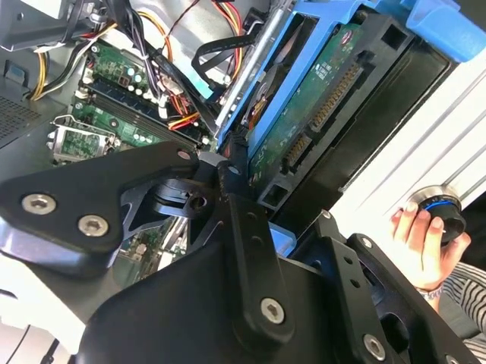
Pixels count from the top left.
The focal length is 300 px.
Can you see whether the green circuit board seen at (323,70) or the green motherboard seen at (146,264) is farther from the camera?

the green motherboard

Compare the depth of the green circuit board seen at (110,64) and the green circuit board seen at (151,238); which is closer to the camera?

the green circuit board seen at (110,64)

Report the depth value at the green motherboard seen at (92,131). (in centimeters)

35.8 centimetres

